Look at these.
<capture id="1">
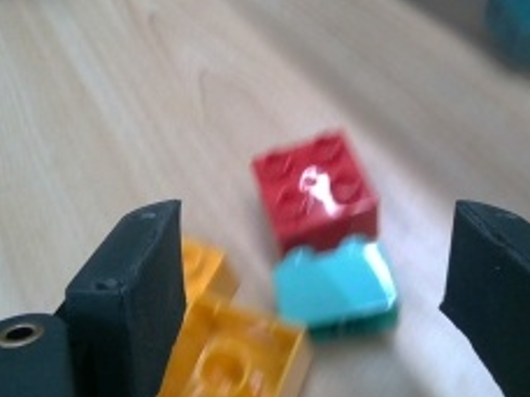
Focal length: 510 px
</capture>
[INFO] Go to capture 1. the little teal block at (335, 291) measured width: 0.031 metres
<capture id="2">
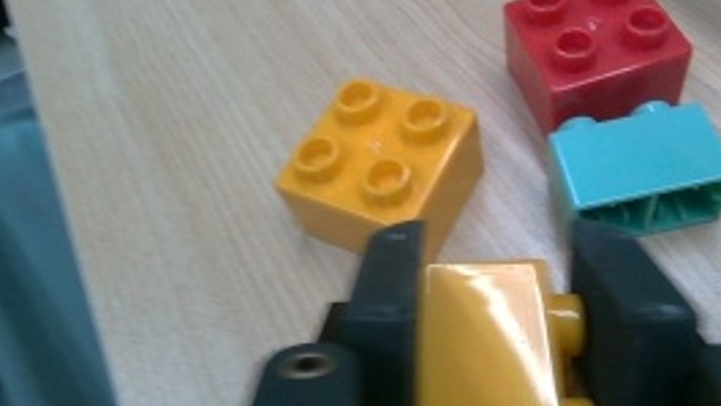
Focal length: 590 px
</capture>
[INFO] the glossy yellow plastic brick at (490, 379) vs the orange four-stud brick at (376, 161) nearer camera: the glossy yellow plastic brick
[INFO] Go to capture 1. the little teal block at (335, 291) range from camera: 0.135 metres
